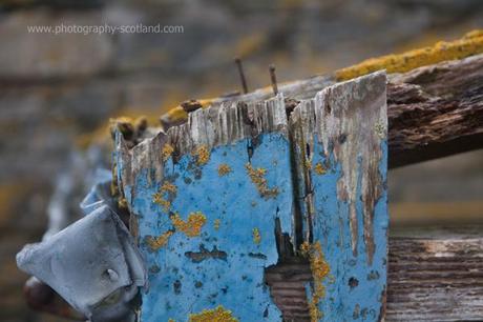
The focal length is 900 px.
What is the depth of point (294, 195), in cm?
45.9
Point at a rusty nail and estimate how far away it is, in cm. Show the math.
Pixel: (242, 74)
Opposite edges: (237, 57), (246, 93)
Size in the image = sqrt((246 - 237)^2 + (93 - 57)^2) = 37 px
True size ≈ 2.3 cm
Distance = focal length * true size / size in the image = 900 * 2.3 / 37 = 55.9 cm
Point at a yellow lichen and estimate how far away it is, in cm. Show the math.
Pixel: (260, 181)
Opposite edges: (247, 163), (273, 197)
Size in the image = sqrt((273 - 247)^2 + (197 - 163)^2) = 43 px
True size ≈ 2.2 cm
Distance = focal length * true size / size in the image = 900 * 2.2 / 43 = 46.0 cm
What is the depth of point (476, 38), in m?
0.55
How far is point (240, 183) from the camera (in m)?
0.46
